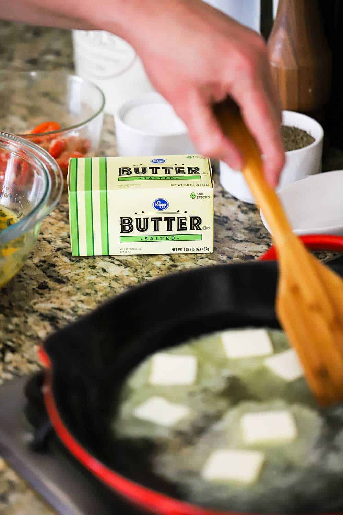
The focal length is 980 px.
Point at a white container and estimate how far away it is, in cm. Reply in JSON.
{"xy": [292, 164], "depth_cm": 86.4}
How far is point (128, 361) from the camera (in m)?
0.689
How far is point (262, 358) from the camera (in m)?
0.693
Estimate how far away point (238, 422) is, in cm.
64.6
